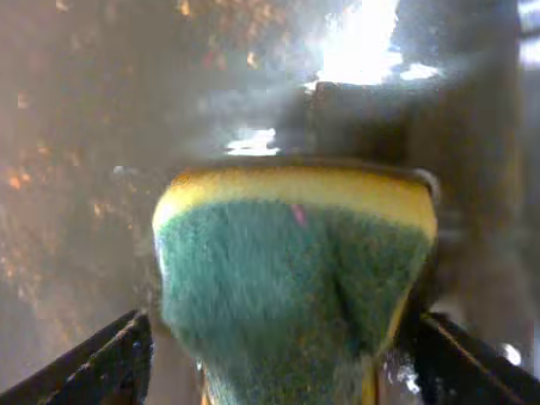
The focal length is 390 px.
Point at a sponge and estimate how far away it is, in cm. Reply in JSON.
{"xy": [294, 243], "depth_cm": 7.2}
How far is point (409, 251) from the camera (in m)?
0.073
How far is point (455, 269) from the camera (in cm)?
8.9
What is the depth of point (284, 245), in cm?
7.3
